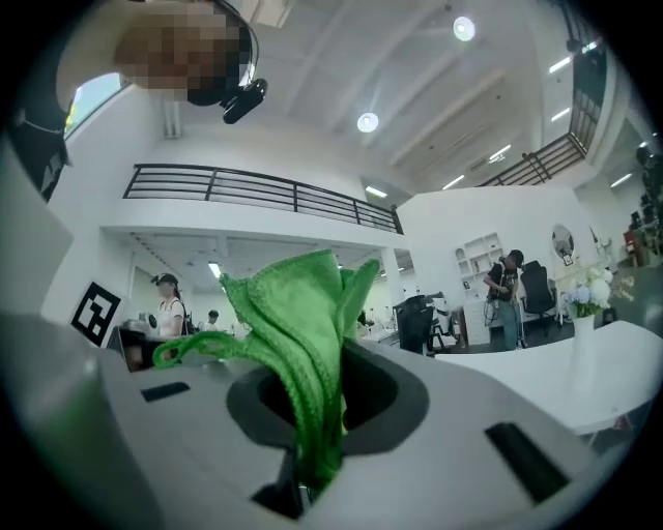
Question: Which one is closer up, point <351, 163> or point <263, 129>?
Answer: Comparing how far point <351, 163> and point <263, 129> are from the camera, the nearer is point <263, 129>.

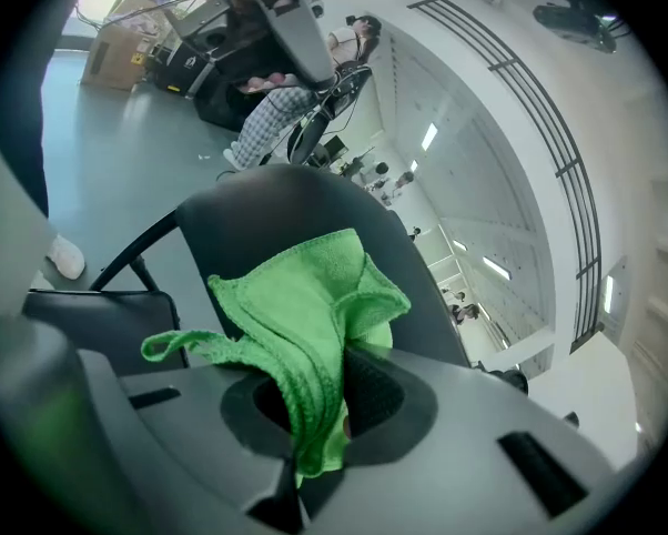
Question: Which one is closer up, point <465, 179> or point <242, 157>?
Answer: Comparing how far point <465, 179> and point <242, 157> are from the camera, the nearer is point <242, 157>.

